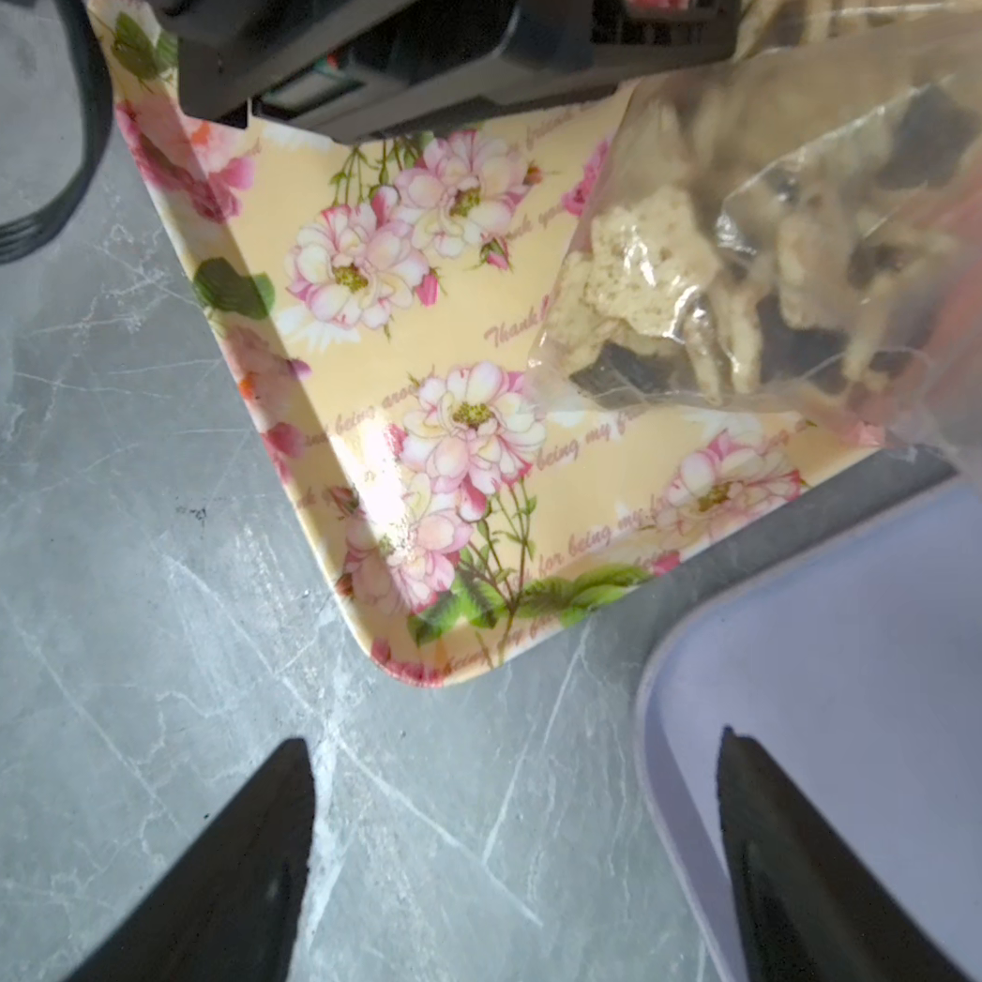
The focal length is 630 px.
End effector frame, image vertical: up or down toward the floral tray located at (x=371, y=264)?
Up.
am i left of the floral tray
No.
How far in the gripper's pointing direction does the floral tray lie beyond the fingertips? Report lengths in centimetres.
11.5 cm.
